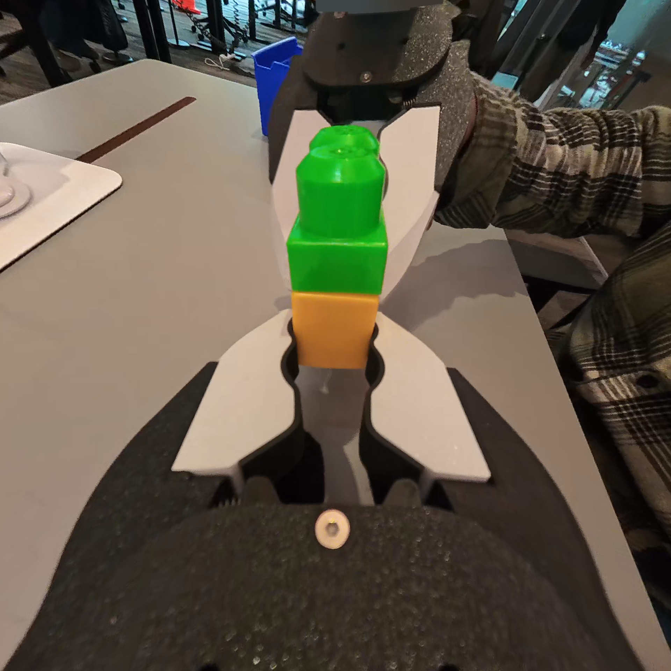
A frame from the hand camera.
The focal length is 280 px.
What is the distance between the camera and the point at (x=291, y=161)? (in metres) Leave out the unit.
0.143

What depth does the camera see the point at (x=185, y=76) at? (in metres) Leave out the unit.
0.592

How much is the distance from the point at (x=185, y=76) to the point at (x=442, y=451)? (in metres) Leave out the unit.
0.848

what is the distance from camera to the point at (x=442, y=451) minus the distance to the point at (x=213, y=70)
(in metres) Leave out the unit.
-2.790

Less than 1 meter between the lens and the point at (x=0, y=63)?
No

